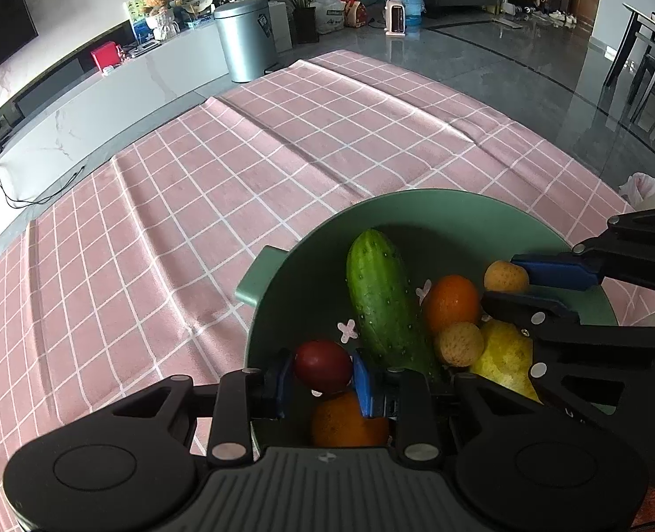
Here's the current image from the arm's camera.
The distance between the camera and the surface at (331, 426) comes out to 6 in.
The camera is separated from the surface at (495, 330) by 6 in.
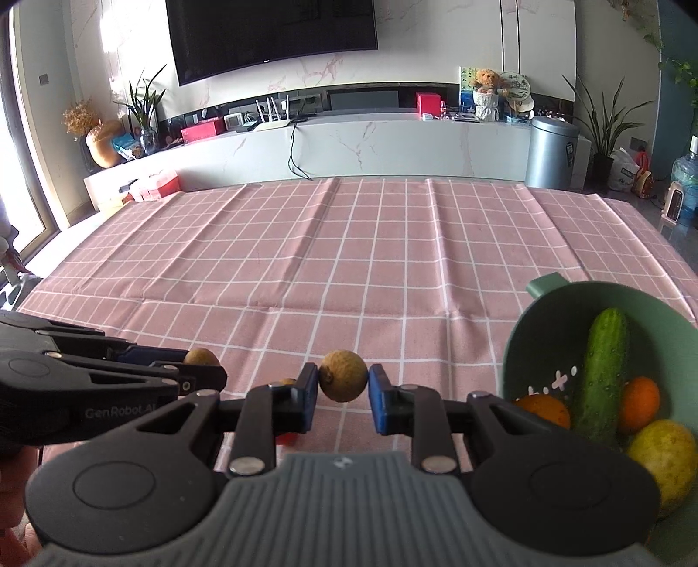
The distance between the camera and the surface at (67, 267) comes out to 18 in.
The camera is separated from the surface at (227, 280) by 14 in.
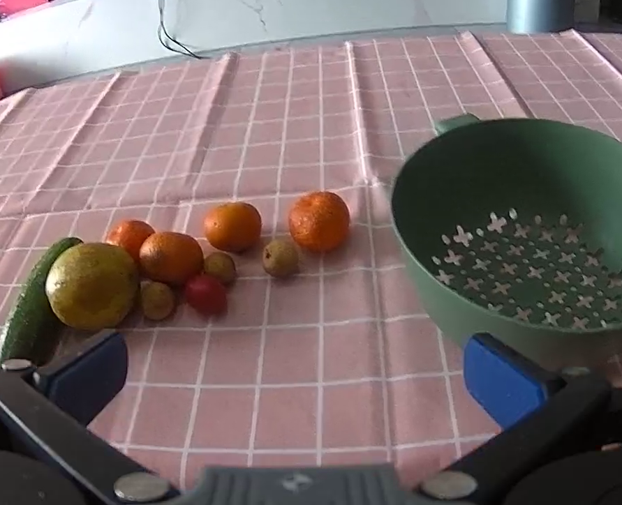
The distance between the camera and the surface at (359, 322) comes out to 14 in.
The camera is separated from the surface at (31, 35) by 67 in.
